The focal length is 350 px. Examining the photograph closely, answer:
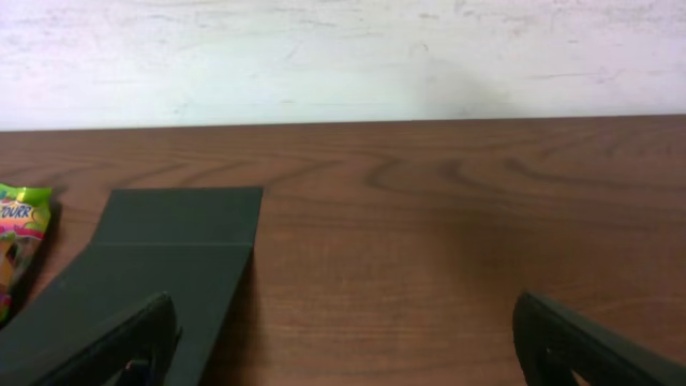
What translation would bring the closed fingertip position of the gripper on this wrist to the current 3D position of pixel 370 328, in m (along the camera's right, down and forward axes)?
(0.029, 0.097, 0.239)

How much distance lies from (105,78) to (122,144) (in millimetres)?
88

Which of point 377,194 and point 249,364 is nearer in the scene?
point 249,364

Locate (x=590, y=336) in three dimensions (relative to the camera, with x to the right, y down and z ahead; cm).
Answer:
(4.9, 2.8, 6.8)

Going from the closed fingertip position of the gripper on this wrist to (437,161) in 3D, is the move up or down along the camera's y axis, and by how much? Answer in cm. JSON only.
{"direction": "up", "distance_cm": 7.1}

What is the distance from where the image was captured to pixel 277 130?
47.5cm

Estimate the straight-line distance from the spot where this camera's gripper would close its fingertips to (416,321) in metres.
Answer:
0.27

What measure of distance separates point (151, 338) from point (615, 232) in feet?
1.43

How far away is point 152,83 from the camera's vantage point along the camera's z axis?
0.46m

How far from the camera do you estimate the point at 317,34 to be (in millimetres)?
391

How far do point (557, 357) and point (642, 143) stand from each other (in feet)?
1.56

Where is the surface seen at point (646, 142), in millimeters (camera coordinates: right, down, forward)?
(372, -59, 418)

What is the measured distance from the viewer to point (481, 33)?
15.24 inches

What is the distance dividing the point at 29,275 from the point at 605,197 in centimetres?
65.4

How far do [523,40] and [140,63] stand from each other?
462 mm

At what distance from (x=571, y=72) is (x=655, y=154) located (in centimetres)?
13.7

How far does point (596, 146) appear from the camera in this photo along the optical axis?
0.42 metres

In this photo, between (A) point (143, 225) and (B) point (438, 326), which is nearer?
(B) point (438, 326)

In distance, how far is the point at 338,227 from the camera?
39.2 cm

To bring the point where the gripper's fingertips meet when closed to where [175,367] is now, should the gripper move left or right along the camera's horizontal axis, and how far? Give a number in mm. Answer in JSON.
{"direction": "left", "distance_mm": 128}

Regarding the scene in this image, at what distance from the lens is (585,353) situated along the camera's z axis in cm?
6.8

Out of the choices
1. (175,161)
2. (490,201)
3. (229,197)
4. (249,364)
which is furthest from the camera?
(175,161)

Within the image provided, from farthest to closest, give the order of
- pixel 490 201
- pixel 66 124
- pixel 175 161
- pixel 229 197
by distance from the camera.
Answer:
1. pixel 66 124
2. pixel 175 161
3. pixel 229 197
4. pixel 490 201

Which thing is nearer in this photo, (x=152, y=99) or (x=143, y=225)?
(x=143, y=225)

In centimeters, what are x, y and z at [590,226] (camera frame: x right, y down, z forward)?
(26.7, 3.8, 36.8)

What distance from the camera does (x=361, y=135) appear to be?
0.46 meters

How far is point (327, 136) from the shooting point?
1.515ft
